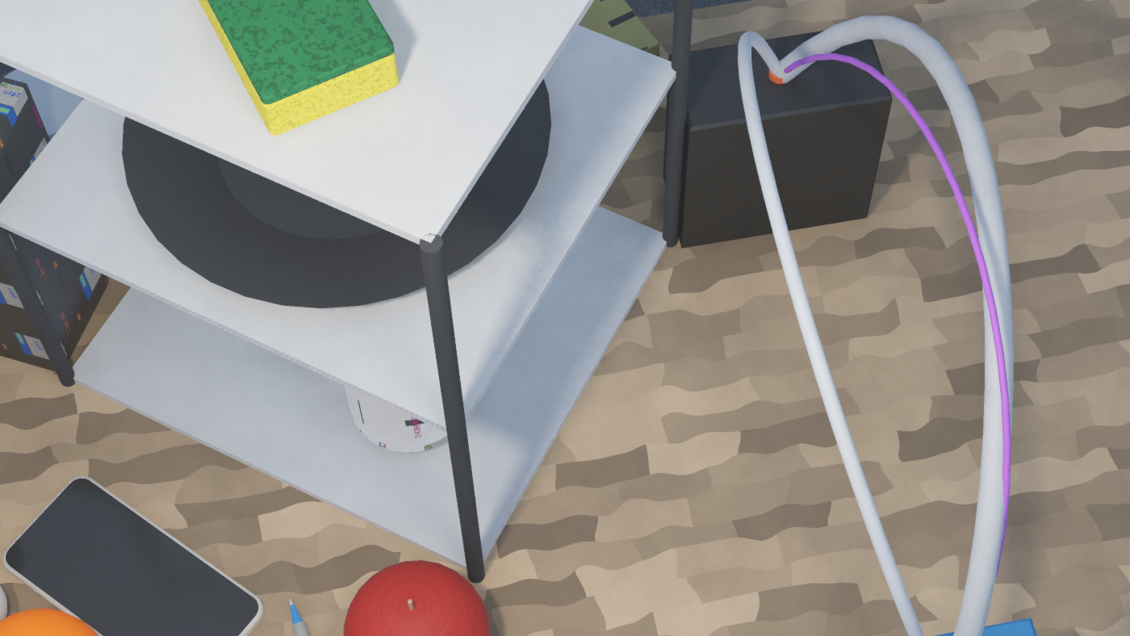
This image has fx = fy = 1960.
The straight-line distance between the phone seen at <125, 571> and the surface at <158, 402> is 0.12 meters.
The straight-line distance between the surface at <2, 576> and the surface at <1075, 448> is 0.66 meters.
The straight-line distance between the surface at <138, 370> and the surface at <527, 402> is 0.25 meters.
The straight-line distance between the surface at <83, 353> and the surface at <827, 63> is 0.51 meters.
